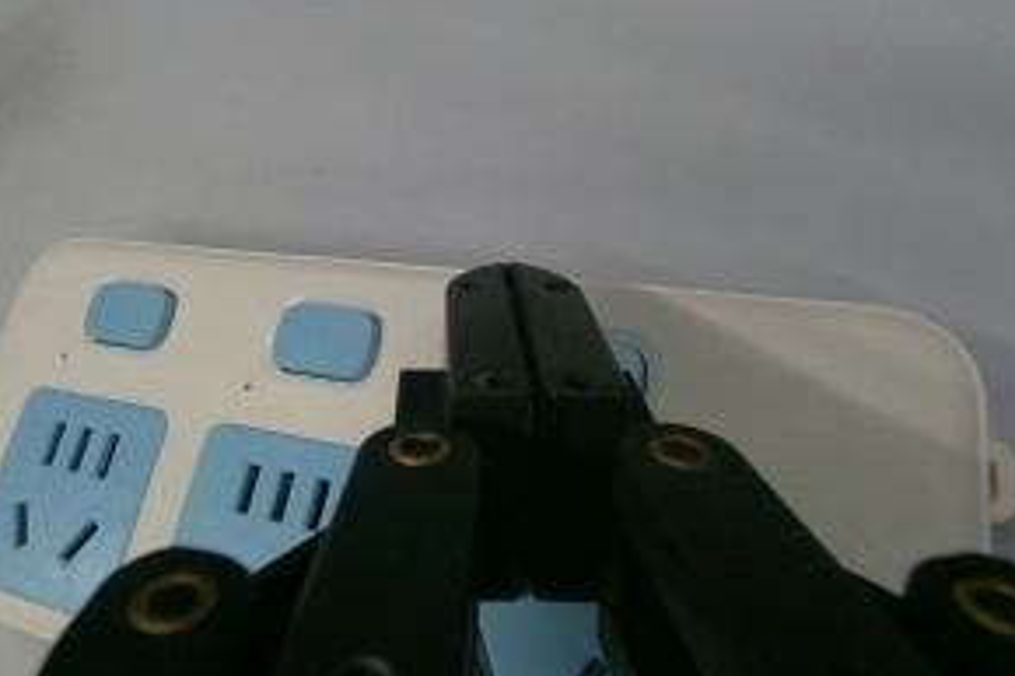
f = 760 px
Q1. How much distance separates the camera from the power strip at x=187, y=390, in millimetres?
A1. 130 millimetres.

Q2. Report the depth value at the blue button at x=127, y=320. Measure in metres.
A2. 0.139 metres.

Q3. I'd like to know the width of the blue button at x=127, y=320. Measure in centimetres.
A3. 1.1 centimetres.

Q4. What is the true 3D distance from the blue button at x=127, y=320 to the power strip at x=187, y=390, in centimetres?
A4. 2.0 centimetres.

